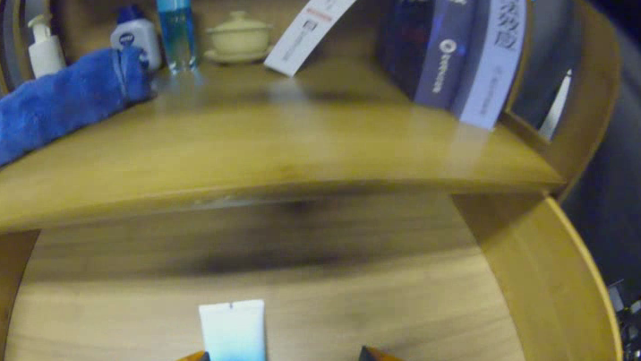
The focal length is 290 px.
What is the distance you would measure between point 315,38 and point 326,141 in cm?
15.2

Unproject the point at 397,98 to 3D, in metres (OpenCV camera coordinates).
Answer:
(0.071, -0.089, 0.257)

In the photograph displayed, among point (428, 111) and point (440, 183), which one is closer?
point (440, 183)

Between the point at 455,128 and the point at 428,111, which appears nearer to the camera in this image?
the point at 455,128

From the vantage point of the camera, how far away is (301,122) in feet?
0.64

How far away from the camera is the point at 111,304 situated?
18.2 centimetres

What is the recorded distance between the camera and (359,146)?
0.17 meters

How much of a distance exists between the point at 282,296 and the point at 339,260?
0.07m

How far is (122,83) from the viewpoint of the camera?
19.0cm

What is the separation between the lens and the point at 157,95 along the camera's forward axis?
0.24 meters

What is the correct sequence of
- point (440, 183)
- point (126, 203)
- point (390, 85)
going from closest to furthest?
point (126, 203)
point (440, 183)
point (390, 85)

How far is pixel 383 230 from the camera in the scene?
0.29 m

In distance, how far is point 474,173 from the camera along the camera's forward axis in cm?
16.4

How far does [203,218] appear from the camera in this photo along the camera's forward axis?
0.903ft

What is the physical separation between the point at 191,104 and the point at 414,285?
263mm

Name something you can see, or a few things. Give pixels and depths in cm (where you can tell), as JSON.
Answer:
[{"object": "clear blue bottle", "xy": [176, 27]}, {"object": "wooden drawer", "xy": [540, 289]}, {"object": "rolled blue towel", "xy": [56, 106]}, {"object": "blue cap", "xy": [129, 13]}, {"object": "countertop", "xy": [244, 155], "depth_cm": 15.6}, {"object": "white pump bottle", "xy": [45, 47]}]

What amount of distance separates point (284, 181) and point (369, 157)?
53 mm

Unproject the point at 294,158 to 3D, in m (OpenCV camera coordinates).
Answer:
(-0.014, -0.014, 0.156)
